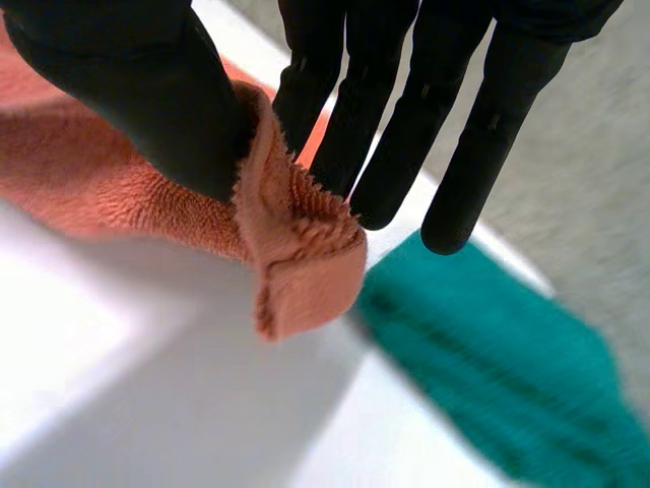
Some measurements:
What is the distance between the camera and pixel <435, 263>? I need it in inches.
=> 11.7
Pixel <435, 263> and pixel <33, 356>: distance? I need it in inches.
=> 9.6
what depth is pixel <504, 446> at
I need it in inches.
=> 9.1
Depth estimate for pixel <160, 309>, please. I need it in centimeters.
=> 18.8
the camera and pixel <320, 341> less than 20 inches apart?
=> Yes
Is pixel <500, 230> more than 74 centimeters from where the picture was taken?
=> No
